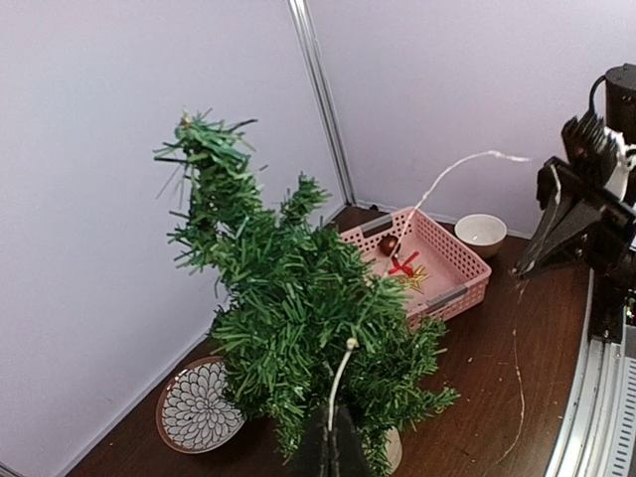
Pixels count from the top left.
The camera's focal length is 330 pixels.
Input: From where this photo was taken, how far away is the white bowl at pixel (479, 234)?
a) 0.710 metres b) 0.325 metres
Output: a
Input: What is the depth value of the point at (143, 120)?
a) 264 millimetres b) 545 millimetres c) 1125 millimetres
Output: b
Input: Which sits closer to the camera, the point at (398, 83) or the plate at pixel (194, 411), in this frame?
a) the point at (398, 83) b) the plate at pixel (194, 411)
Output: b
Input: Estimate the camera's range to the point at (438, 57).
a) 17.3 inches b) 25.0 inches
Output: b
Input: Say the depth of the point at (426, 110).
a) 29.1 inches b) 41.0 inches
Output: a
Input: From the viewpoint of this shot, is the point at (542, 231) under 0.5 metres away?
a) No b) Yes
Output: b
